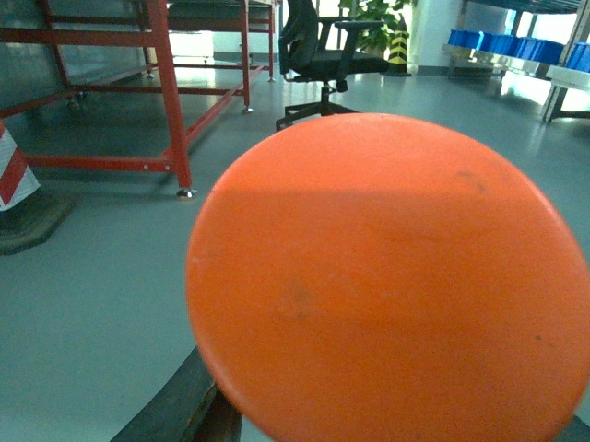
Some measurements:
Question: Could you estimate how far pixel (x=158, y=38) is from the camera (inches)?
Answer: 44.7 inches

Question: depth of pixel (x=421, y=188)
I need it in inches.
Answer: 2.9 inches

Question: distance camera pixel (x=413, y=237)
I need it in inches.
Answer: 2.7 inches

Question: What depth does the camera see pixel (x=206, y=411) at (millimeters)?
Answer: 66 millimeters

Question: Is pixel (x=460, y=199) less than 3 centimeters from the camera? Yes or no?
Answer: no

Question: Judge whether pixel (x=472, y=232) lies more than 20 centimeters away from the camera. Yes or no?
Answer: no

